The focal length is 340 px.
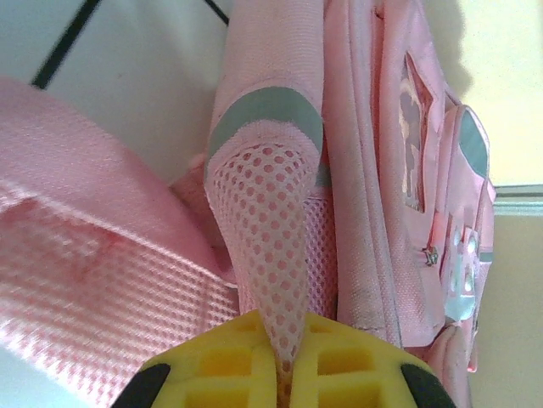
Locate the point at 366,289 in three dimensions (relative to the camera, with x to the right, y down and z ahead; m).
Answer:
(0.032, 0.028, 0.111)

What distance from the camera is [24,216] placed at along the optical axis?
82mm

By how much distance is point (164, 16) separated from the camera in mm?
132

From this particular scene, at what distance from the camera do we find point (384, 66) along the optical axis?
0.15 metres

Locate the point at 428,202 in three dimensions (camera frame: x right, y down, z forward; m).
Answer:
(0.096, -0.002, 0.201)

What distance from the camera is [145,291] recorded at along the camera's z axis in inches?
3.99

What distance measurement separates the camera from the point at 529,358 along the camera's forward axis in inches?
19.55

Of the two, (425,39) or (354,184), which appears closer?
(354,184)

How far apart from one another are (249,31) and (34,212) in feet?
0.26

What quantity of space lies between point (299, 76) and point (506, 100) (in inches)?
17.75

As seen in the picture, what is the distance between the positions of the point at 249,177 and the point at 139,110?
0.07 m

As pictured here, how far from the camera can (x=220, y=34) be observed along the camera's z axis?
0.15m

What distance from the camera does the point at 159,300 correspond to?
10.3 centimetres

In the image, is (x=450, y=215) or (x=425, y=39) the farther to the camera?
(x=450, y=215)

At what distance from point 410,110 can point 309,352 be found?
151 millimetres

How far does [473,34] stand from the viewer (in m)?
0.36

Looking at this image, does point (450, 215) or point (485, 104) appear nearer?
point (450, 215)

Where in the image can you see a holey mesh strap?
(263,221)
